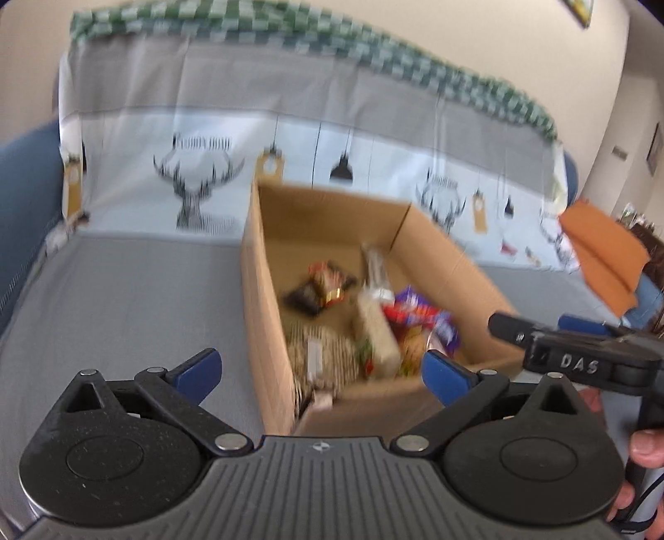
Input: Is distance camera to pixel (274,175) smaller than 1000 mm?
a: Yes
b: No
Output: a
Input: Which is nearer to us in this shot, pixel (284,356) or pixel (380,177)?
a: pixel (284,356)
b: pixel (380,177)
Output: a
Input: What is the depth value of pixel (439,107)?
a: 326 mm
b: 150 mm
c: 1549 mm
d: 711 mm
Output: d
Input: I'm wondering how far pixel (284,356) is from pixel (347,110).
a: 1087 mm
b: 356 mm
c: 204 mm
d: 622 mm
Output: d
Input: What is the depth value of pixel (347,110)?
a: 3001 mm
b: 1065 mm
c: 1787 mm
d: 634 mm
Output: d
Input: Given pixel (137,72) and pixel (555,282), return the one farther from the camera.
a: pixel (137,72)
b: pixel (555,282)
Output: b
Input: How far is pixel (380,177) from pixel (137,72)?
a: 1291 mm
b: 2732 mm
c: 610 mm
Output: c
